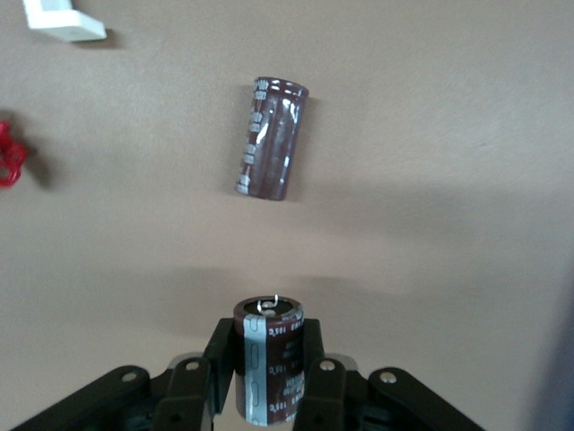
Please estimate the real-world length of the dark electrolytic capacitor @ x=278, y=103, taking its longest visible dimension.
6.0 centimetres, roughly.

Could you tell me the width of the dark electrolytic capacitor @ x=278, y=103?
Maybe 2.5 centimetres.

What is the depth value of the dark electrolytic capacitor @ x=278, y=103?
Its depth is about 17.4 centimetres.

